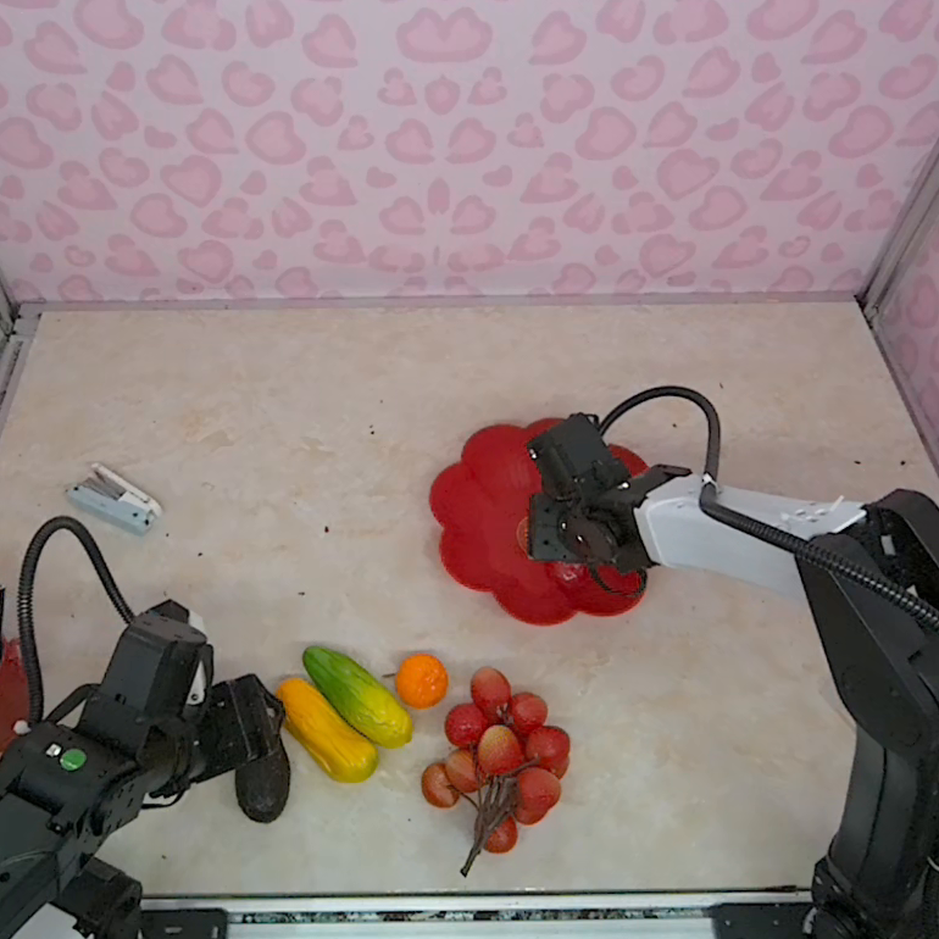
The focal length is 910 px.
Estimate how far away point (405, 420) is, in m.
1.109
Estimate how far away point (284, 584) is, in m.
0.979
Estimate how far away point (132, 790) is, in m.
0.602
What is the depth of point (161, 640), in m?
0.641
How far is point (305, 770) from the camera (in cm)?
84.7
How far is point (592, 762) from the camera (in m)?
0.851
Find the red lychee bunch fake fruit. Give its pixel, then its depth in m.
(504, 760), 0.766 m
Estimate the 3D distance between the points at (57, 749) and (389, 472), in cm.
53.7
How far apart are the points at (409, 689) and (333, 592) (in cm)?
14.6
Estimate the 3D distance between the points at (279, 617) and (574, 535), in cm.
33.0
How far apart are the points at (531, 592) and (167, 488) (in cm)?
42.5
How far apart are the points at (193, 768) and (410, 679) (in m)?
0.234
